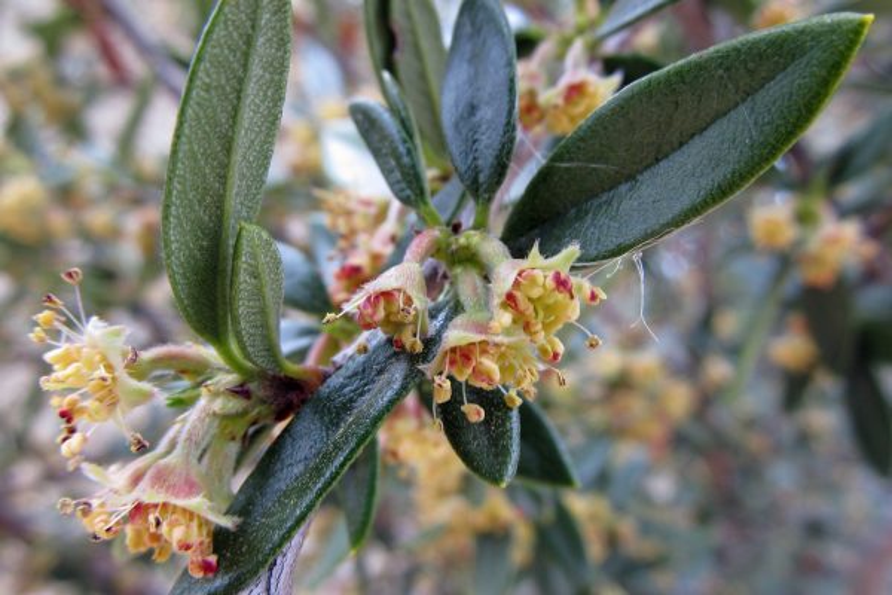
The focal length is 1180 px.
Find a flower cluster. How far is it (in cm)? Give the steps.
Location: (164, 472)
Edge pixels: (63, 275), (214, 570)
Apparent span = sqrt((214 - 63)**2 + (570 - 275)**2) = 331 px
Real span ~ 1.9 cm
Depth = focal length * real span / apparent span = 1180 * 1.9 / 331 = 6.8 cm
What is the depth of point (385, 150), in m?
0.075
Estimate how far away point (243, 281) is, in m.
0.064
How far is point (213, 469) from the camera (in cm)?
6.9
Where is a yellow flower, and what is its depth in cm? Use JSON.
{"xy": [156, 509], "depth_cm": 6.7}
